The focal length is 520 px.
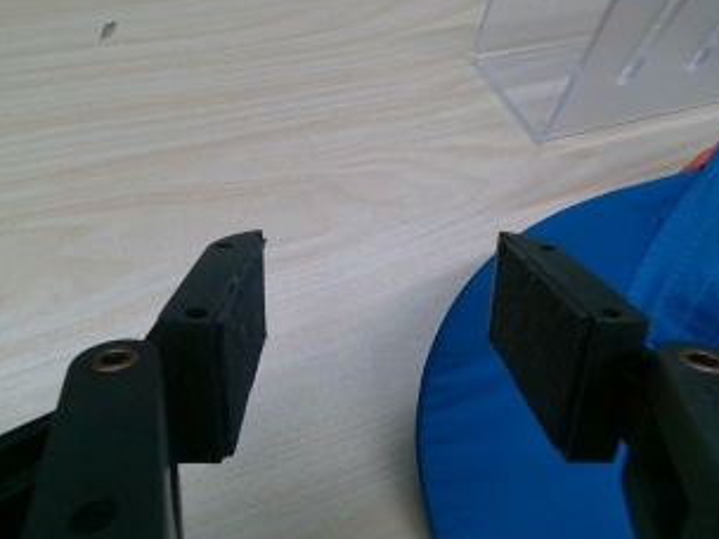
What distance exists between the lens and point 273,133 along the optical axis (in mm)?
220

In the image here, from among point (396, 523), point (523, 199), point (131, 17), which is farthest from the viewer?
point (131, 17)

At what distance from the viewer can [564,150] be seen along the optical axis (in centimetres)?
23.4

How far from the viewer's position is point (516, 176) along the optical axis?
22.1cm

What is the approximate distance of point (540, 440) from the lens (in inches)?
5.53

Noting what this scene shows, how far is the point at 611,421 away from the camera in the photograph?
8.0cm

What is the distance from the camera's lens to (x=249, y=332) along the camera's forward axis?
3.76 inches

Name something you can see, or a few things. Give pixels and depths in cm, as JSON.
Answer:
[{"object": "blue brim", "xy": [486, 464], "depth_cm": 13.7}]

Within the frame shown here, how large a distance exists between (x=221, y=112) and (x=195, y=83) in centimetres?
2.3

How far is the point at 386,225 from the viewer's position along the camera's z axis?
0.20 metres

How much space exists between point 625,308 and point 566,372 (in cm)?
1.3

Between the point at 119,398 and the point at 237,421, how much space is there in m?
0.03

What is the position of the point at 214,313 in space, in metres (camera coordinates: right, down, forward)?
(-0.022, 0.007, 0.077)

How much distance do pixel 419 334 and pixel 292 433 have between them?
54 millimetres

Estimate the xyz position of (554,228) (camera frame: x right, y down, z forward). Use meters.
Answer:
(0.055, -0.012, 0.146)

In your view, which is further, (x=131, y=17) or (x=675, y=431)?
(x=131, y=17)

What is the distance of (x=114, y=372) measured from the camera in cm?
6.9

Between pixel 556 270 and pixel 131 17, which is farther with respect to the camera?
pixel 131 17
